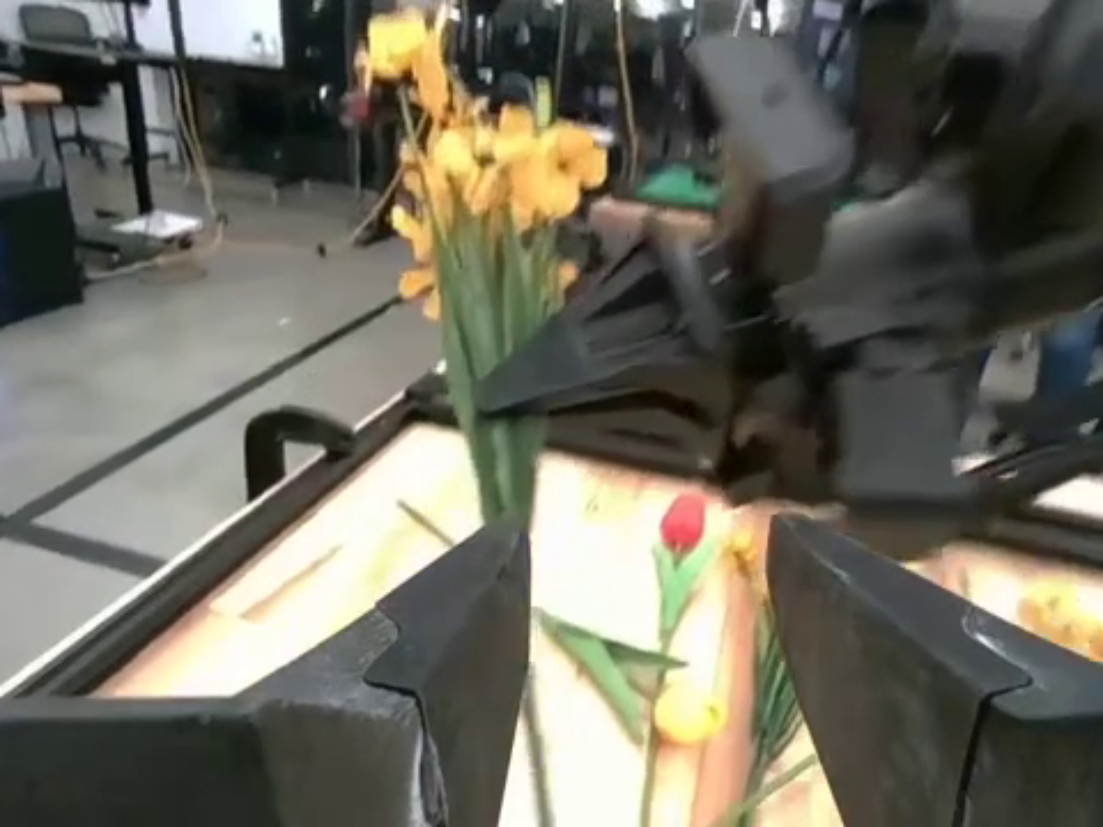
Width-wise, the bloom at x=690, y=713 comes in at 3 centimetres.
